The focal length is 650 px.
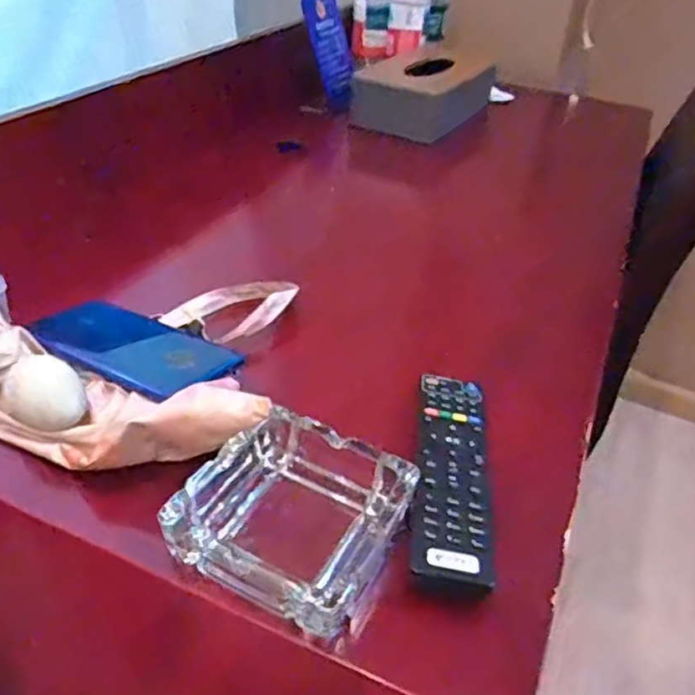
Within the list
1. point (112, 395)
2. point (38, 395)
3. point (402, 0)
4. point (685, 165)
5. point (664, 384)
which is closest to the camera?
point (38, 395)

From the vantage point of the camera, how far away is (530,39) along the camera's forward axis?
1.133 meters

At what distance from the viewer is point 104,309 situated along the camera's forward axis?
498mm

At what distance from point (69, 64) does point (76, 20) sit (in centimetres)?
5.9

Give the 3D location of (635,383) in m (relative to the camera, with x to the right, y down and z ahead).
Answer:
(0.837, 0.104, 1.897)

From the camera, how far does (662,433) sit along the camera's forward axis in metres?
1.615

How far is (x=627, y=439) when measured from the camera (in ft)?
5.443

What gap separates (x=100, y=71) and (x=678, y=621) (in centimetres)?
130.5

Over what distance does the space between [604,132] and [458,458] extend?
96.7 centimetres

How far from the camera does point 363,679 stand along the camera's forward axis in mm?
308

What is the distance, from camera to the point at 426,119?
986 mm

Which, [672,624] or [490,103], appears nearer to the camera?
[490,103]

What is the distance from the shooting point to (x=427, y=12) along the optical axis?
102.3 centimetres

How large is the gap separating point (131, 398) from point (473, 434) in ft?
0.706

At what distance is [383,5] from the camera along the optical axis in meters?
1.008

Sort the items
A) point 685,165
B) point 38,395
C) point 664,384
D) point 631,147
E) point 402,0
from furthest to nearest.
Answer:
point 664,384 → point 631,147 → point 402,0 → point 685,165 → point 38,395

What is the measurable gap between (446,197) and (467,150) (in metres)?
0.084

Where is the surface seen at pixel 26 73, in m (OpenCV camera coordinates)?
(-0.400, -0.340, 0.813)

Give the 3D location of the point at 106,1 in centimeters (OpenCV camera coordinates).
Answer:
(-33.8, -48.6, 91.6)

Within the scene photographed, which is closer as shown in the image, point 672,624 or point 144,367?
point 144,367

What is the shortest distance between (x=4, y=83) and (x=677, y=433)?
5.091 ft

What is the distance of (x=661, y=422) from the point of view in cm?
159.5

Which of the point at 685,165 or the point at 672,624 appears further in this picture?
the point at 672,624
